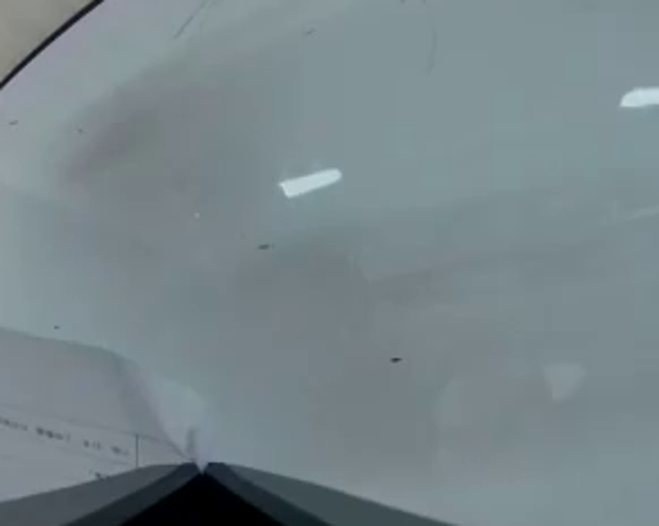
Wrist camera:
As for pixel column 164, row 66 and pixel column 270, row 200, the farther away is pixel column 164, row 66.
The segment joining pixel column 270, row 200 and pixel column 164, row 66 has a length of 19 centimeters.
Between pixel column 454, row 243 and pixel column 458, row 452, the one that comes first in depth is pixel column 458, row 452.
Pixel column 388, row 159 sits 21 centimeters from the camera.
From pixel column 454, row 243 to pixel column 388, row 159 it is 6 centimeters.
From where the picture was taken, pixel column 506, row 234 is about 19 centimeters away.
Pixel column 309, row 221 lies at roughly 21 centimeters from the camera.
